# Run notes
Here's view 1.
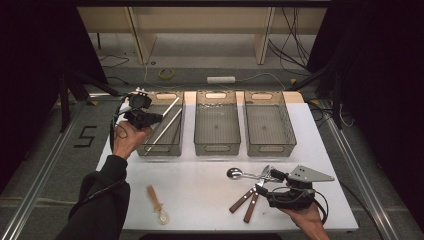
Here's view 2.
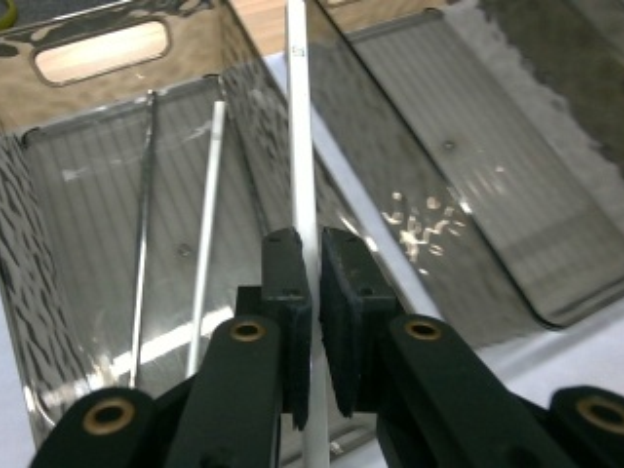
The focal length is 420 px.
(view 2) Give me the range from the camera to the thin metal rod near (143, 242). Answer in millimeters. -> 253 millimeters
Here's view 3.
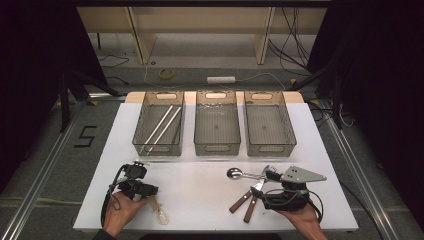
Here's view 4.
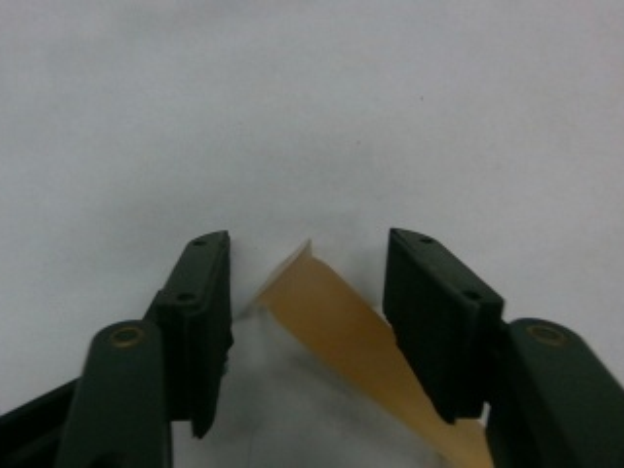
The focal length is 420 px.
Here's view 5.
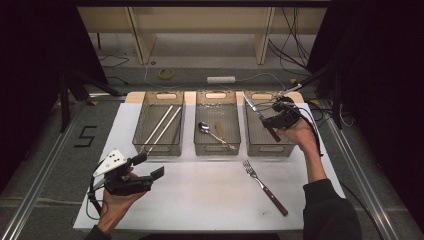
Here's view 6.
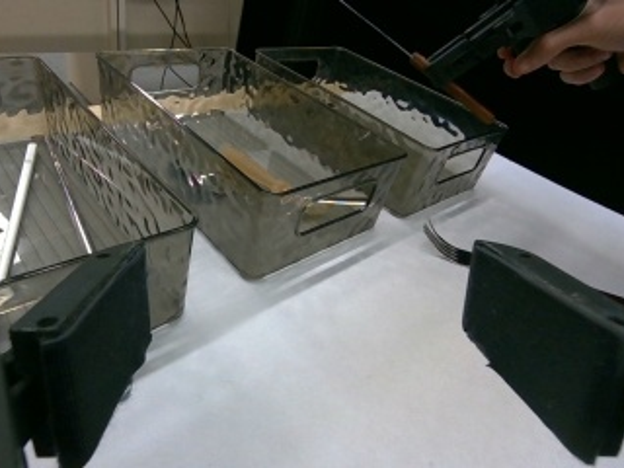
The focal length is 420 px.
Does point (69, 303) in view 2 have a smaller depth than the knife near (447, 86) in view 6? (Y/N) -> Y
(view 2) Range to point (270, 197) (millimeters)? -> 280 millimeters
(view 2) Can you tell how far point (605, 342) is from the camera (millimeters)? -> 275 millimeters
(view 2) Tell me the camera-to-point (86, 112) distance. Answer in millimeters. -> 288 millimeters
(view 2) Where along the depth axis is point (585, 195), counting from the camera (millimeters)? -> 317 millimeters
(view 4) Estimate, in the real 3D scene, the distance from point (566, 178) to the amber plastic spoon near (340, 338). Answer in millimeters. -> 84 millimeters
